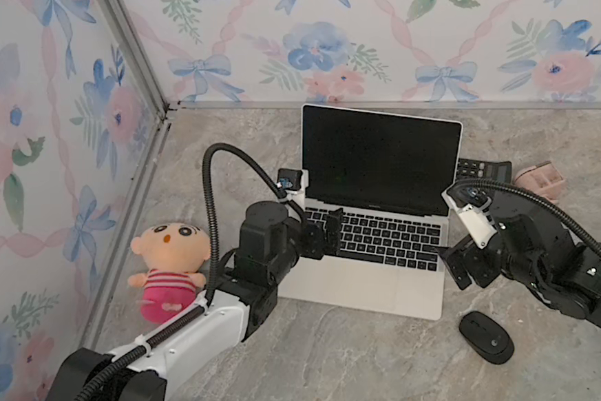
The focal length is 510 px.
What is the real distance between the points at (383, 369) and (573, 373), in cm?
31.1
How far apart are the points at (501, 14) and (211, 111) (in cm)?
69.7
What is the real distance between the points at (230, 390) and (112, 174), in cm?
51.9
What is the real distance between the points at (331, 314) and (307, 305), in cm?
4.6
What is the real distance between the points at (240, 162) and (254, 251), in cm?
12.9
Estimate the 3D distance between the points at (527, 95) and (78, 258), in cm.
102.1
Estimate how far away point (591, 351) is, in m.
0.870
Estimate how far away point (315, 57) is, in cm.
115.9
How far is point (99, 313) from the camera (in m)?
0.929
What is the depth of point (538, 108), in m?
1.230
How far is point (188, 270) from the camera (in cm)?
90.3
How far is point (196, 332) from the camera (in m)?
0.540
